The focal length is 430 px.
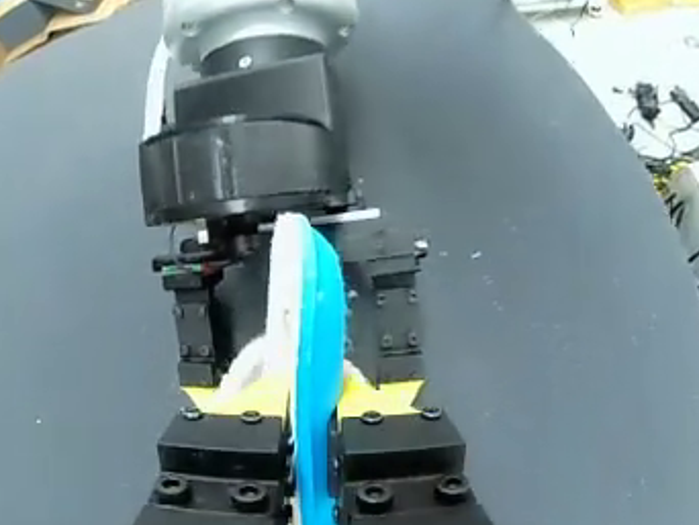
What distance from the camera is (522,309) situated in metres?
0.234

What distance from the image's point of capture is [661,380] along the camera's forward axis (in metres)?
0.205

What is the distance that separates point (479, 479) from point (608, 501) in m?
0.081

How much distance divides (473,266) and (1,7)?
163.7cm

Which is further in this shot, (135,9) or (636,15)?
(636,15)

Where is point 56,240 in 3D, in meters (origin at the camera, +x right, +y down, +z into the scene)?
(-0.231, -0.012, 0.285)

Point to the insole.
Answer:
[315, 311]

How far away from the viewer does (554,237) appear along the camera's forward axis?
250 mm

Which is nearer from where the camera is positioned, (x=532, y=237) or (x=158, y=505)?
(x=158, y=505)

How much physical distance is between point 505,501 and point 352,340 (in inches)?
4.93

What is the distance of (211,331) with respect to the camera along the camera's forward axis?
0.679 ft

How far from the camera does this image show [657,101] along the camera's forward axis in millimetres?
1203

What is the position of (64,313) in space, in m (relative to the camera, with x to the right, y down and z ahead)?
(-0.200, 0.042, 0.257)

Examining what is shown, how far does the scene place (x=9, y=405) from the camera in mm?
228

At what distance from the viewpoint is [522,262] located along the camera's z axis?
24.6cm

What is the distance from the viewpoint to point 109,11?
2.881ft

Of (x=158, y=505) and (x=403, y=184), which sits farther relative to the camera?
(x=403, y=184)

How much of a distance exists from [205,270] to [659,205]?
0.986ft
